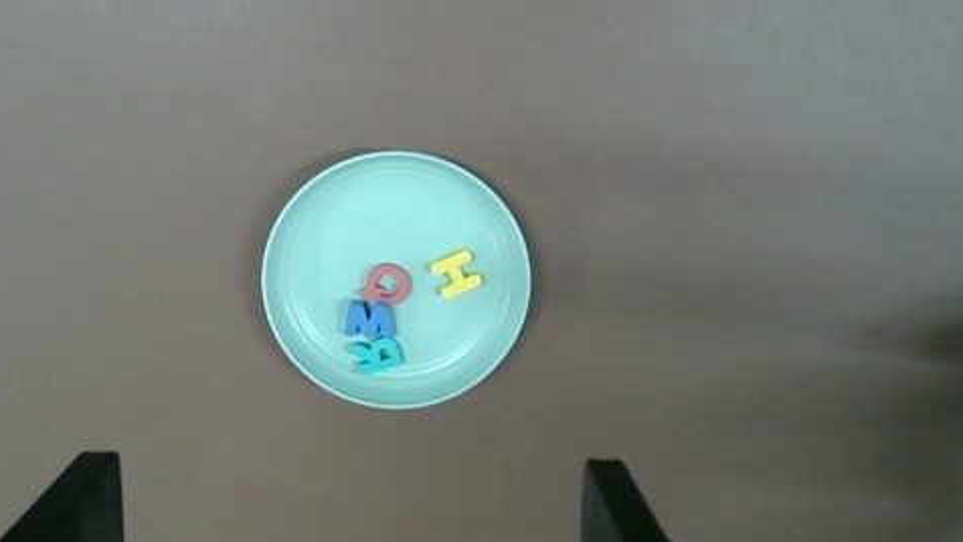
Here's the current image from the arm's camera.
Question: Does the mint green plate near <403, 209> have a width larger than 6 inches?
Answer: yes

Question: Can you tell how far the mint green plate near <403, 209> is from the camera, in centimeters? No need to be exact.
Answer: approx. 59 centimeters

